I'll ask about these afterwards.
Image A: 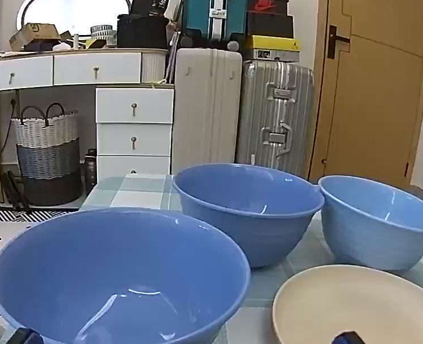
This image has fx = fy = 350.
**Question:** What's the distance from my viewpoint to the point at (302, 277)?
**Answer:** about 1.2 feet

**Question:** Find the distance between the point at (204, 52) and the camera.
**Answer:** about 5.8 feet

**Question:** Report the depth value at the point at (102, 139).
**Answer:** about 6.2 feet

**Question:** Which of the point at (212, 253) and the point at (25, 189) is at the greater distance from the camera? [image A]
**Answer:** the point at (25, 189)

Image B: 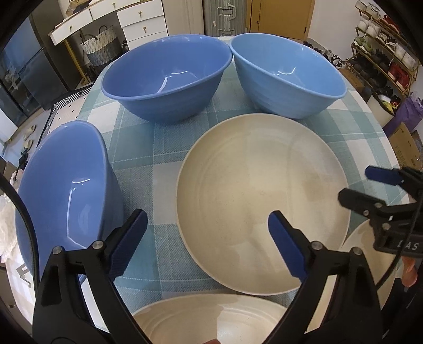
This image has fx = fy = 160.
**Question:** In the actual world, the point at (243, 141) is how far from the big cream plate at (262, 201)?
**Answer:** about 0.3 feet

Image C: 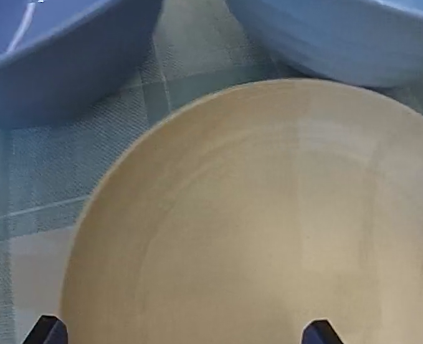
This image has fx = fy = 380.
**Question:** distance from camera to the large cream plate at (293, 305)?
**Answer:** about 0.5 feet

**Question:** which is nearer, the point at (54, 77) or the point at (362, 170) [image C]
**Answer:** the point at (54, 77)

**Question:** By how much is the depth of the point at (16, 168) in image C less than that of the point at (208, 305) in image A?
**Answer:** 0.2 feet

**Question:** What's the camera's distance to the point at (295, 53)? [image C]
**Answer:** about 0.6 feet

